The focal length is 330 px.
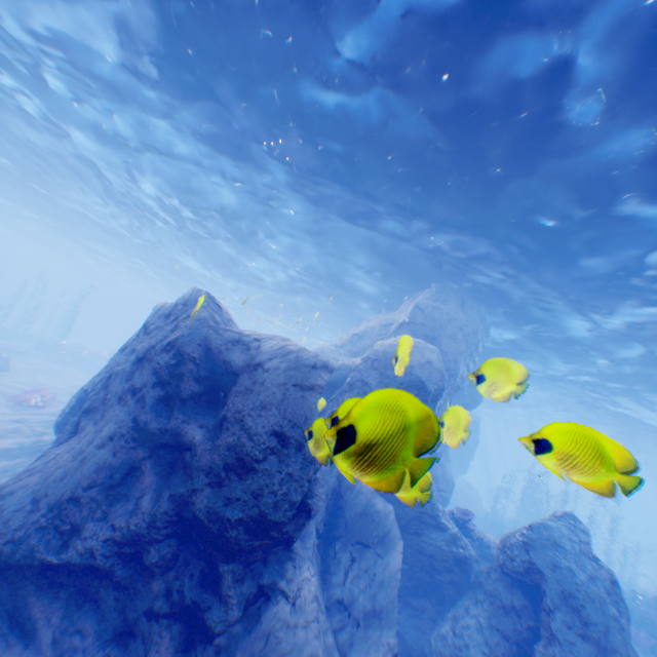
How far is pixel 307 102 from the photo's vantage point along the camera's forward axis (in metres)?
8.81

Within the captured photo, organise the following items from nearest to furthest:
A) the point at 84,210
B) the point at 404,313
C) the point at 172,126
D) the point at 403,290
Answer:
the point at 172,126, the point at 404,313, the point at 403,290, the point at 84,210

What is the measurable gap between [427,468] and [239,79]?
1082cm

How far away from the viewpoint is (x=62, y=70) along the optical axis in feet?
36.7

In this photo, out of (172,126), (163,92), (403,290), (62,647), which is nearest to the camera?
(62,647)

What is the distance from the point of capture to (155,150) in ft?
45.3

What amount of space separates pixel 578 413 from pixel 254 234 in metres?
31.7

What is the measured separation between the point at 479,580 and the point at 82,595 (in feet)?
30.8

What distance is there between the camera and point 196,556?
18.2 feet

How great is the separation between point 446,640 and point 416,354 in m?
6.96

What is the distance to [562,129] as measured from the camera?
712cm

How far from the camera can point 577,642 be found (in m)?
6.48

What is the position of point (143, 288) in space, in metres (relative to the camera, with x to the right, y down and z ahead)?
(-32.87, -7.01, 58.28)

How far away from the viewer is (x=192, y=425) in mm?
6082

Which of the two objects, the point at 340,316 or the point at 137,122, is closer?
the point at 137,122

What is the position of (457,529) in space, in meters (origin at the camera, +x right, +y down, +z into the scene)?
(3.74, 5.83, 9.54)

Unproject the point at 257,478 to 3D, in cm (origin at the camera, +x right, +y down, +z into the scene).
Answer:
(-115, 242, 530)

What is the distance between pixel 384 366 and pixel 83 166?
19995 millimetres

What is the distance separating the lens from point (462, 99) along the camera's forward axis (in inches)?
286

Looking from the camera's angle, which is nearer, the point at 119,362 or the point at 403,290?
the point at 119,362

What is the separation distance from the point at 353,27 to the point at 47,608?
1164cm

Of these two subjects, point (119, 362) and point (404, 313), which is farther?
point (404, 313)

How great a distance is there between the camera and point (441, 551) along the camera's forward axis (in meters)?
9.26
